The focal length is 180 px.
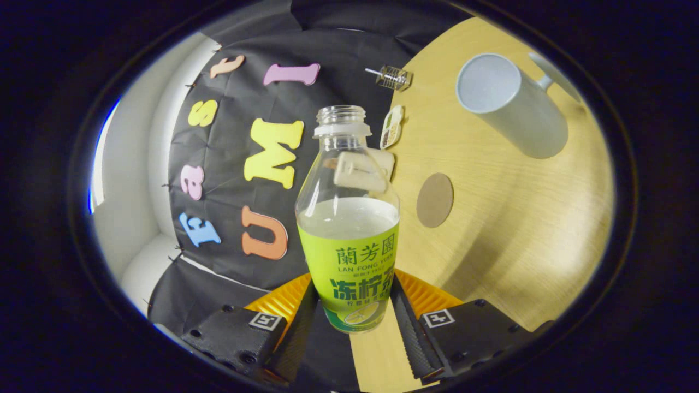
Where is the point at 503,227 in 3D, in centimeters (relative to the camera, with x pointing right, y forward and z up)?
(16.8, 14.2, -3.5)

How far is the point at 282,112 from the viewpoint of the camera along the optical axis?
2.165ft

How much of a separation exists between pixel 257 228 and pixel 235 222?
146mm

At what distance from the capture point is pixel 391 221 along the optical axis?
0.091m

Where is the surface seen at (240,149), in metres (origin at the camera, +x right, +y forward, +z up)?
(-0.561, 0.693, 0.284)

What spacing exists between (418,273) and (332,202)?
0.288 metres

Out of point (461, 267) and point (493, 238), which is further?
point (461, 267)

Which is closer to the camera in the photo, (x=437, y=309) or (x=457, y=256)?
(x=437, y=309)

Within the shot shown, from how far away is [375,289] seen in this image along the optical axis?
0.100 metres

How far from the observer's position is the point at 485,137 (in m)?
0.189

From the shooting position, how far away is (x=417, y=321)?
64mm

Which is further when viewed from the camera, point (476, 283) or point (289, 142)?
point (289, 142)

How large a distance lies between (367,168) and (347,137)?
23 mm

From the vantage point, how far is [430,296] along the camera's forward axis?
0.089 metres

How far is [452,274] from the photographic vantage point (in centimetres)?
20.1

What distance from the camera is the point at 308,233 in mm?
91

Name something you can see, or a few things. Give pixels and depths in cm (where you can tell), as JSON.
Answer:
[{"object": "grey cup", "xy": [510, 103]}, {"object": "small printed packet", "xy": [391, 126]}, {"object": "pale block", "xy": [363, 169], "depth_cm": 9.4}, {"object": "wooden table", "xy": [508, 229]}, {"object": "round brown coaster", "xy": [435, 200], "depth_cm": 30.7}, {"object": "small clear container", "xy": [392, 77]}]

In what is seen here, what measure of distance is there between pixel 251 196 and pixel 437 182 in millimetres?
809
